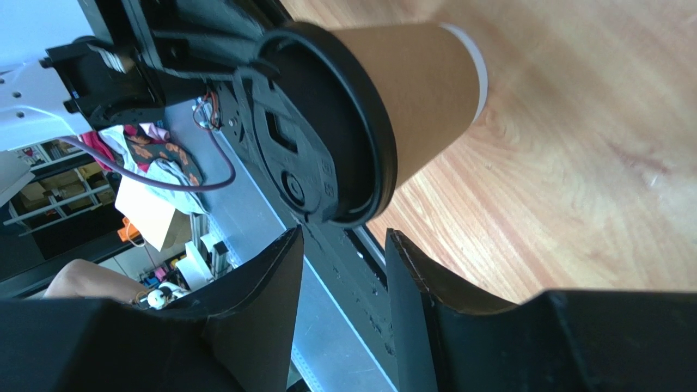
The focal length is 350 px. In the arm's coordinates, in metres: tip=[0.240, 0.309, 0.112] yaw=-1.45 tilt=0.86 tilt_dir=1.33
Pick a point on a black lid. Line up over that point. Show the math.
Black lid: at (319, 130)
Spot straight below the gripper: (470, 156)
Offset right in the picture ≈ -0.001 m
Offset up in the picture ≈ 0.050 m
Picture right, in the arm's axes = (cos(yaw), sin(yaw)) = (cos(-1.45), sin(-1.45)) = (0.121, -0.993)
Picture up, in the arm's axes = (-sin(yaw), cos(yaw)) = (0.993, 0.121)
Move = offset right * picture right + offset up * picture up = -0.001 * (0.121, -0.993) + 0.050 * (0.993, 0.121) = (0.050, 0.007) m
Goal = tip + move = (0.240, 0.309) + (0.050, 0.007) = (0.290, 0.316) m
Distance to move = sqrt(0.050^2 + 0.007^2) = 0.050 m
Lined up already (within 0.02 m)? 0.050 >= 0.02, so no
